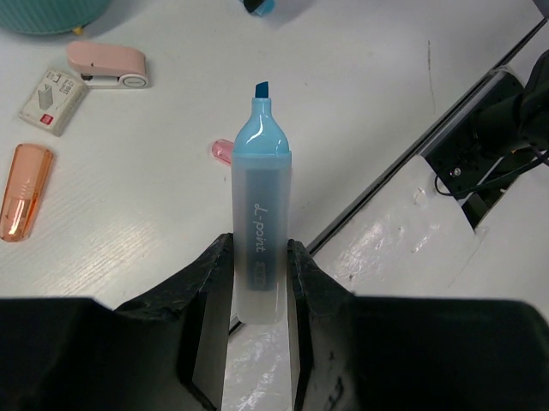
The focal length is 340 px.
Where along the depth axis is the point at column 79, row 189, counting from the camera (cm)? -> That's 30.4 centimeters.
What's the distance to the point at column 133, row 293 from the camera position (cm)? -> That's 30.7 centimeters.
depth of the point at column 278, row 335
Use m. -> The camera is 0.334 meters from the point at column 278, row 335.
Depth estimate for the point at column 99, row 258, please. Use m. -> That's 0.303 meters.
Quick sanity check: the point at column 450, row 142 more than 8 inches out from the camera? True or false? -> true
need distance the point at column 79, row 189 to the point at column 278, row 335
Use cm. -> Estimated: 23.3 centimeters.
